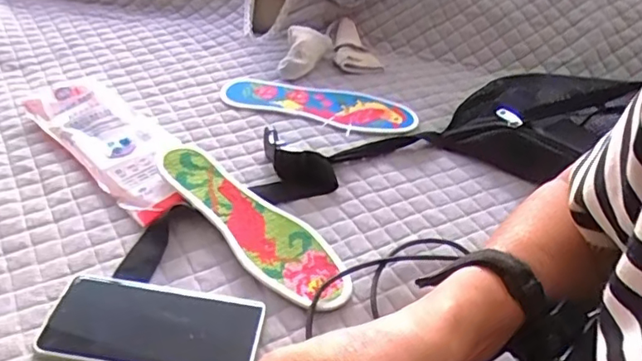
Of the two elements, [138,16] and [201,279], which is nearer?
[201,279]

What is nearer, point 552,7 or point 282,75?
point 282,75

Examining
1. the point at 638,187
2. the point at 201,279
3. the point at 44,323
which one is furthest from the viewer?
the point at 201,279

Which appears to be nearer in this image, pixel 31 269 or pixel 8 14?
pixel 31 269

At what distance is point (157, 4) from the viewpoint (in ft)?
2.995

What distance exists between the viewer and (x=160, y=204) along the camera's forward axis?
1.778ft

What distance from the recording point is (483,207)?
0.599 m

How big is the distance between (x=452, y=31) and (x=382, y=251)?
0.464 m

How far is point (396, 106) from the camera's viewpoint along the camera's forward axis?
0.730 metres

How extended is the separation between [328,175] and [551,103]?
28.6cm

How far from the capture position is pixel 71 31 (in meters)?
0.839

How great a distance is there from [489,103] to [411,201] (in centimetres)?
19.6

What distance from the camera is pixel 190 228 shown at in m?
0.527

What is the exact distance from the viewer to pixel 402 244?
53.7 centimetres

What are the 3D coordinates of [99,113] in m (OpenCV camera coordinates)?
(-0.253, -0.077, 0.648)

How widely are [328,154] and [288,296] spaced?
21.1 cm

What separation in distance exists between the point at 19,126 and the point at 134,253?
25.6cm

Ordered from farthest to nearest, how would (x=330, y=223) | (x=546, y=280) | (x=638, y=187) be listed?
(x=330, y=223), (x=546, y=280), (x=638, y=187)

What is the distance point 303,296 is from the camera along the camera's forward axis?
481mm

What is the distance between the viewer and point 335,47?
0.826 meters

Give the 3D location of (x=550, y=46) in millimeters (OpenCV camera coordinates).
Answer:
(337, -197, 830)

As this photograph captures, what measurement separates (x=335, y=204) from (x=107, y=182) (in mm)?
229

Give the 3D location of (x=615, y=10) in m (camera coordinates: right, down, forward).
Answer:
(0.438, -0.253, 0.839)
